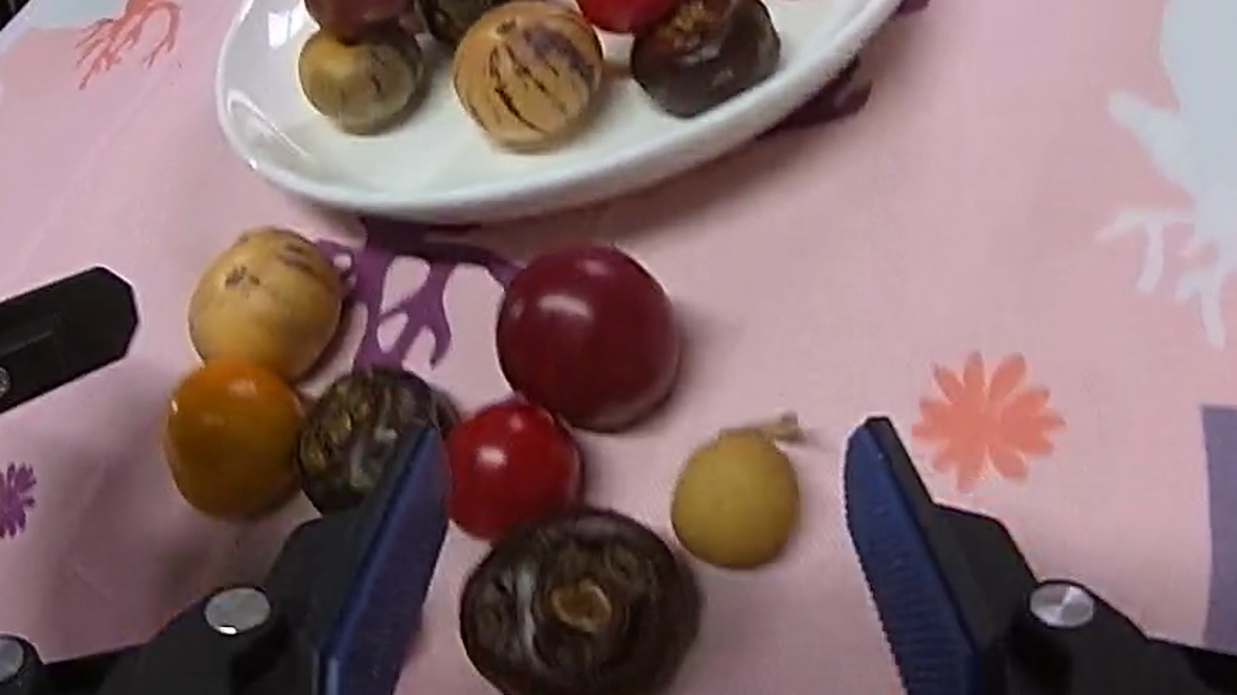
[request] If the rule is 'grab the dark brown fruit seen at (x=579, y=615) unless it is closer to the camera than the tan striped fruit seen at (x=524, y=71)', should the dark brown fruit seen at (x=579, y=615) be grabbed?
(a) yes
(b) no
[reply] (b) no
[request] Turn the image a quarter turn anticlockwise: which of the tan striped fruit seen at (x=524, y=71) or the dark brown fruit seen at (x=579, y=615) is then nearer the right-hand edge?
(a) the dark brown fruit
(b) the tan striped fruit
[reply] (a) the dark brown fruit
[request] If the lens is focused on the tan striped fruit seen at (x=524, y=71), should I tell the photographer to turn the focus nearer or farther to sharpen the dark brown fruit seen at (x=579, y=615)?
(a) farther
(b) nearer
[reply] (b) nearer
